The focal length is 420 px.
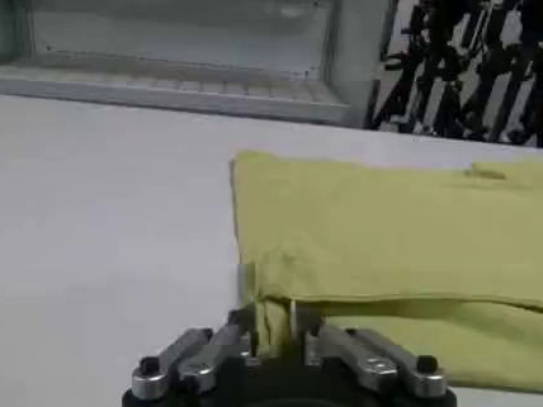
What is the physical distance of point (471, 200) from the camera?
41.3 cm

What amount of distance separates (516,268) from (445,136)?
0.876 metres

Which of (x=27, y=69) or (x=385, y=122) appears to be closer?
(x=27, y=69)

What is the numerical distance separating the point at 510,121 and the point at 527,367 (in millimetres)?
1329

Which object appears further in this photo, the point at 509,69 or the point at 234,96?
the point at 509,69

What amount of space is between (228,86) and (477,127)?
70.6 cm

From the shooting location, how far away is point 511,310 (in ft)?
0.806

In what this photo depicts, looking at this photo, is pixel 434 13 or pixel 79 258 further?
pixel 434 13

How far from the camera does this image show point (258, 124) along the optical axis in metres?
0.584

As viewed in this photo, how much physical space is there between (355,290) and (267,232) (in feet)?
0.287

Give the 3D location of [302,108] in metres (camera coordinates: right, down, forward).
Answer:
(0.071, -0.225, 1.009)

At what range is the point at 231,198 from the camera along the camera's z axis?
0.366 m

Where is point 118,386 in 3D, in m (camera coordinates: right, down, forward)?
(-0.068, 0.081, 0.179)

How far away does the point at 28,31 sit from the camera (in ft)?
3.921

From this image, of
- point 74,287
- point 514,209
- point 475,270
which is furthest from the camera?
point 514,209

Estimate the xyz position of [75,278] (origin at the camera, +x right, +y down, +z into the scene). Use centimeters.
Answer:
(-11.7, 4.4, 24.0)

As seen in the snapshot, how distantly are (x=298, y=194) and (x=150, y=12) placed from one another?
1.070m

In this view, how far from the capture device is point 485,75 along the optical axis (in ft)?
3.781

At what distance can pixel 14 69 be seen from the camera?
101.9cm

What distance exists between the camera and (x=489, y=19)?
1.116 meters

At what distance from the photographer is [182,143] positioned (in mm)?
478

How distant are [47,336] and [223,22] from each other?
121.5cm

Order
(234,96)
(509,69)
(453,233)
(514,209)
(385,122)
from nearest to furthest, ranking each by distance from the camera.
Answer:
(453,233) < (514,209) < (234,96) < (509,69) < (385,122)
